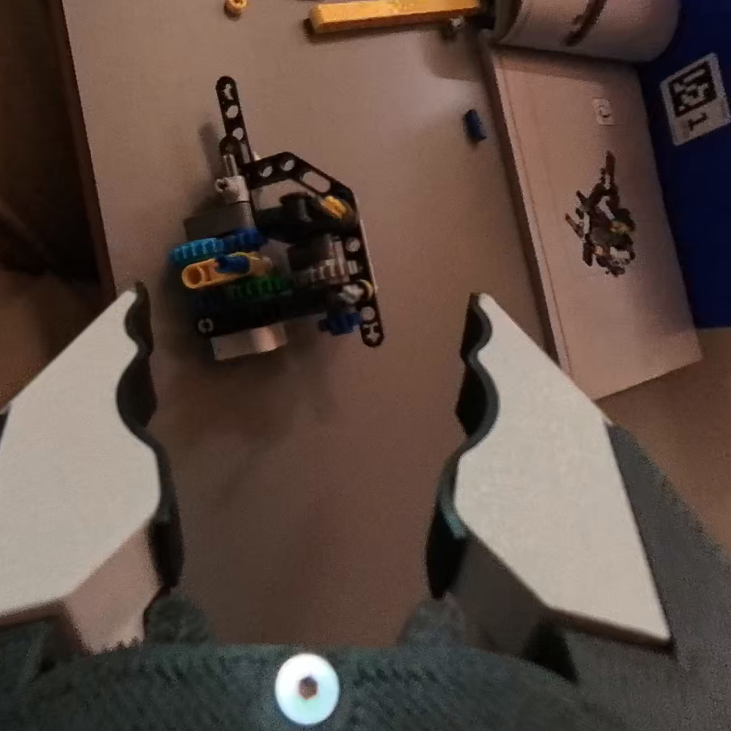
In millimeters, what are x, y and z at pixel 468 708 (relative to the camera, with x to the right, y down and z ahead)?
(9, 32, 52)

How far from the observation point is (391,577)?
212 mm

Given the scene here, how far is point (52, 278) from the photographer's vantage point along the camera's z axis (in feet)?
0.735

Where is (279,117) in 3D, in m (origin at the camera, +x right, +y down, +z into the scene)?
(-0.036, -0.100, 0.198)

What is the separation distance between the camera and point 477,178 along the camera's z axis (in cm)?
25.7

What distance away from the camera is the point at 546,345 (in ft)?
0.896

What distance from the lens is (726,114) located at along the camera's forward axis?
0.981ft

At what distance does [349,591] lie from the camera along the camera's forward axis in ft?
0.661

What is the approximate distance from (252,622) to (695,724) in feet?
0.499

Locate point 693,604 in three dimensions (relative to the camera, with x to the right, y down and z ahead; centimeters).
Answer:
(3.8, 2.8, 6.8)

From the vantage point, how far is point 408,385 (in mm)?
224

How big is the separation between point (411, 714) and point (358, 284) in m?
0.129

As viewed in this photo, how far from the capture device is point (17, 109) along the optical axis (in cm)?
20.0

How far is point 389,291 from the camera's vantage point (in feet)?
0.729
